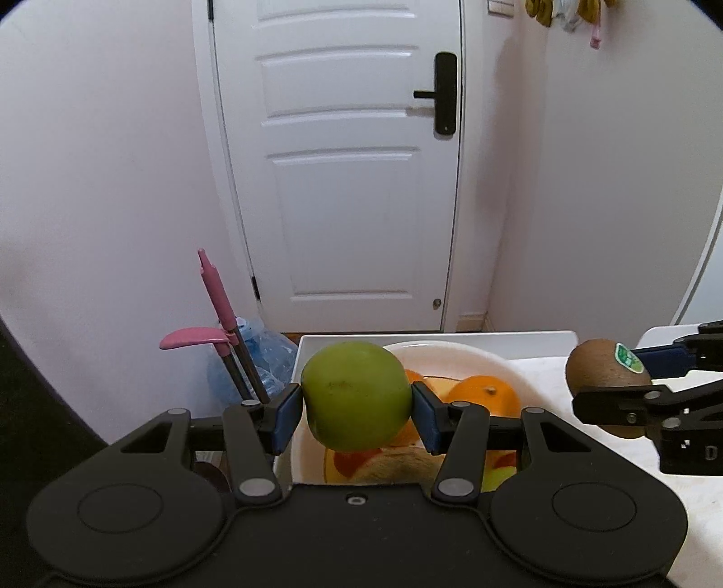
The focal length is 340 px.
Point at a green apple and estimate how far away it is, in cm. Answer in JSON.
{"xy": [357, 392], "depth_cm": 13.0}
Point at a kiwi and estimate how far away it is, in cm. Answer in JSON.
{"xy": [593, 364], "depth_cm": 13.6}
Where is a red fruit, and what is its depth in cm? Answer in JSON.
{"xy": [342, 464], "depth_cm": 21.2}
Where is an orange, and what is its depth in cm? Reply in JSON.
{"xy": [488, 391], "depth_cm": 21.9}
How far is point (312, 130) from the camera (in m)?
0.95
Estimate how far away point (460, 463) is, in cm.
7.0
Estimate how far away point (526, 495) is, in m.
0.06
